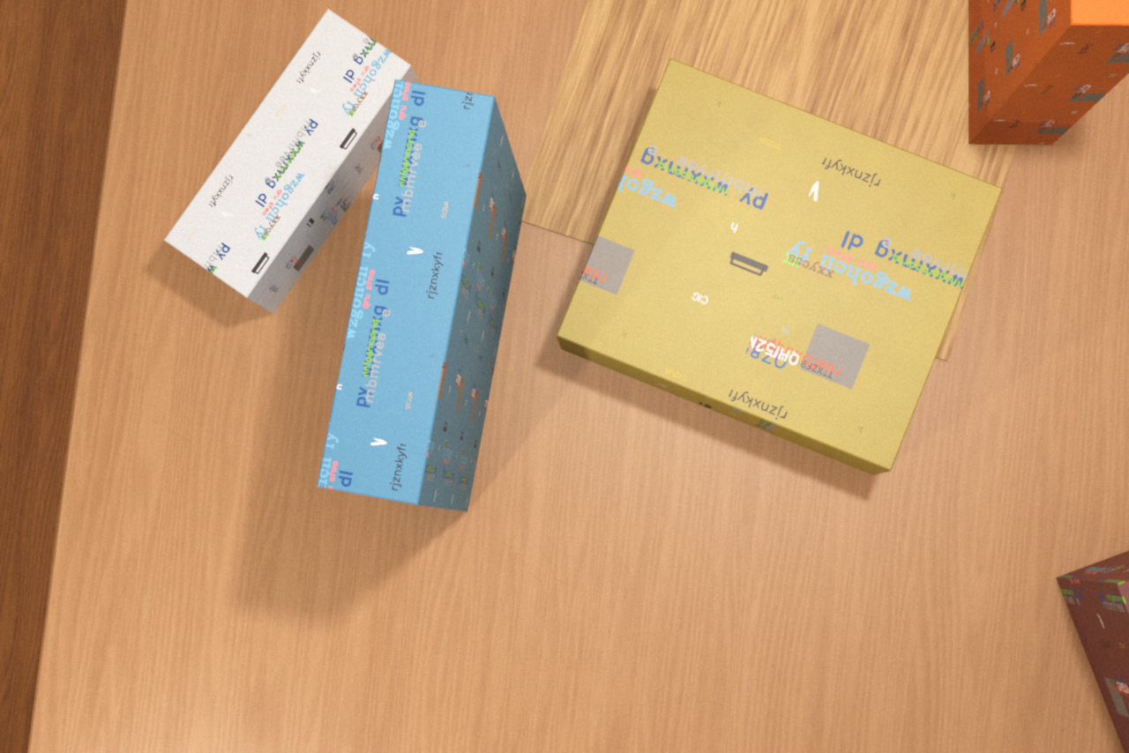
Taking depth into account, the box near (294,164) and the surface at (215,196) are 5.2 centimeters apart.
Measured in 3D, the distance from the surface at (510,238) to the surface at (837,351) is 21.3 centimeters.
Measured in 3D, the distance from the surface at (1091,21) to the surface at (1088,518) is 38.9 centimeters.
The distance from the camera to the box near (294,164) comes out to 117.4 centimeters.
By my estimate, the surface at (1091,21) is 95.3 centimeters from the camera.
The distance between the lens and the surface at (846,279) is 115.6 centimeters.
The surface at (1088,518) lies at roughly 122.7 centimeters from the camera.
From where the picture was taken, the surface at (837,351) is about 115.3 centimeters away.
